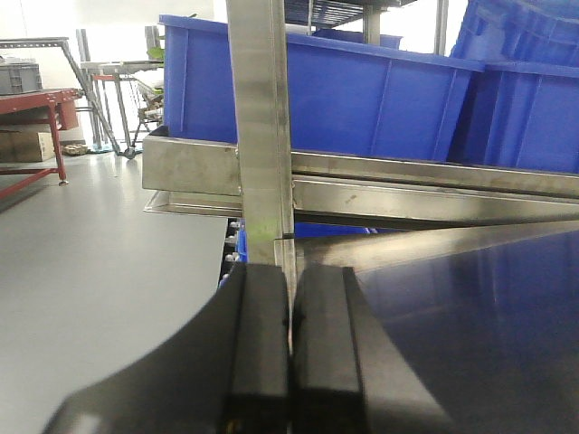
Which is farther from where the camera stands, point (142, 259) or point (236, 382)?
point (142, 259)

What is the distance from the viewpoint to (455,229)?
1.882 feet

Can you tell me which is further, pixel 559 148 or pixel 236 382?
pixel 559 148

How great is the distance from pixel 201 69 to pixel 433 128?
0.353 m

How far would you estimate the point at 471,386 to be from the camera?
0.299 m

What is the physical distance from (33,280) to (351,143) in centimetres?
165.3

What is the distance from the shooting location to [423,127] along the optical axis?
26.47 inches

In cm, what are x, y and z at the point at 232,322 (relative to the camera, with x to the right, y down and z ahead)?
(-0.9, 2.5, 8.7)

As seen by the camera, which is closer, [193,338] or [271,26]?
[193,338]

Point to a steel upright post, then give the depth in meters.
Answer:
(263,136), 0.511 meters

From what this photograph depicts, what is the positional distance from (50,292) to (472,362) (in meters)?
1.749

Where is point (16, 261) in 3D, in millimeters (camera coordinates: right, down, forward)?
(-1169, 296, 2022)

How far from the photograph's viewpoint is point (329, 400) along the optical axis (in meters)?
0.071

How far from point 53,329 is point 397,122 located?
1334mm

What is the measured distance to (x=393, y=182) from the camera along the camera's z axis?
587 millimetres

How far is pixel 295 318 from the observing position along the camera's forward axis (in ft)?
0.314

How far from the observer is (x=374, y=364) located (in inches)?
3.02

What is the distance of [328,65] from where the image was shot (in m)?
0.621
